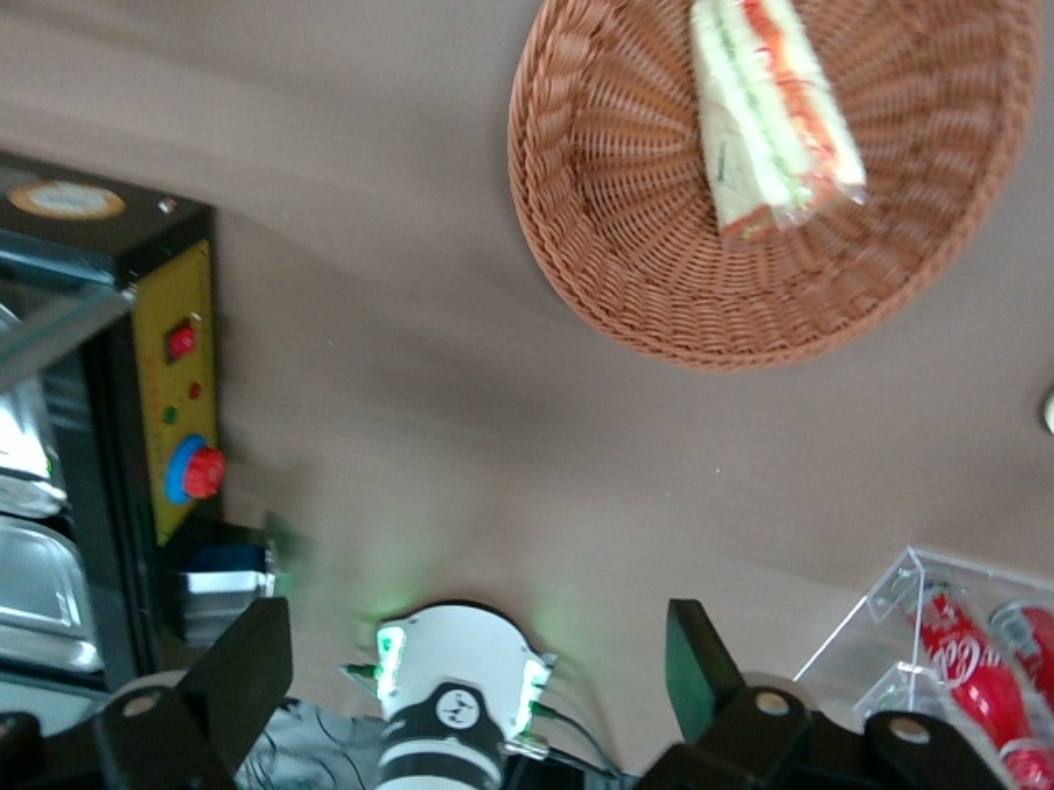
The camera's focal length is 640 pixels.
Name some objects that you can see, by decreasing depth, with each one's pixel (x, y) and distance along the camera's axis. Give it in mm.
clear plastic container: [876, 659]; 642 mm
silver metal tray: [46, 618]; 555 mm
red soda bottle: [967, 662]; 520 mm
silver metal tray: [32, 484]; 480 mm
black yellow oven: [109, 455]; 436 mm
brown wicker basket: [615, 204]; 432 mm
wrapped sandwich: [779, 150]; 315 mm

